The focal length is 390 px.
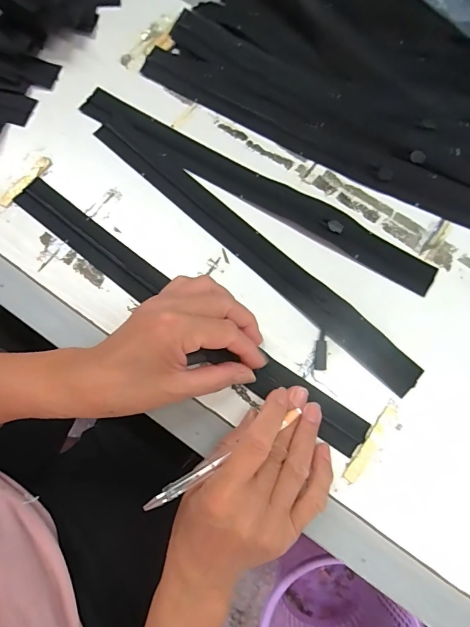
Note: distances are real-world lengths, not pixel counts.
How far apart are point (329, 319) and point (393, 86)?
0.216 metres

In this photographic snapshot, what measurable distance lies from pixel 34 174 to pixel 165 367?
0.226 meters

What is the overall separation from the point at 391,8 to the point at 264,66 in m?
0.133

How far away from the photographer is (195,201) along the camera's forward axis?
348 mm

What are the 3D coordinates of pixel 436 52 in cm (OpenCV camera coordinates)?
(18.5, -24.0, 35.6)

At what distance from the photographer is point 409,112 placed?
1.101 ft

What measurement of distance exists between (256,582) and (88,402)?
90.1cm

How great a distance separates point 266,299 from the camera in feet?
1.068

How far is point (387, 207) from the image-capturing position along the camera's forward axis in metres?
0.349

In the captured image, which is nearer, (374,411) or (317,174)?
(374,411)

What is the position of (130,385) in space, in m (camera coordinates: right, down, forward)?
(-0.068, 0.047, 0.254)

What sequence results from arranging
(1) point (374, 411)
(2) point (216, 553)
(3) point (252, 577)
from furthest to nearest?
(3) point (252, 577)
(1) point (374, 411)
(2) point (216, 553)

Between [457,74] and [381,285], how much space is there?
0.674 ft

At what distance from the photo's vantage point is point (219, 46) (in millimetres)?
380

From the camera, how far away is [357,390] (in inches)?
12.16

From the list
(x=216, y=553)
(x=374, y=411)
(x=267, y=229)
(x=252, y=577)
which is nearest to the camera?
(x=216, y=553)

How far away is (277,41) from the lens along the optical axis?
1.198ft

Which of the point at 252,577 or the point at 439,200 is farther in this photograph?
the point at 252,577

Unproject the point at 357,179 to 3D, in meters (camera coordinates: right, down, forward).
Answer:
(0.111, -0.122, 0.353)

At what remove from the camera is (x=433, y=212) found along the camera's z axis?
1.145 ft

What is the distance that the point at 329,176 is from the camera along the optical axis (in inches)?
14.02

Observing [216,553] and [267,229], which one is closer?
[216,553]

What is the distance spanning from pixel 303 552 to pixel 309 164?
0.643 metres
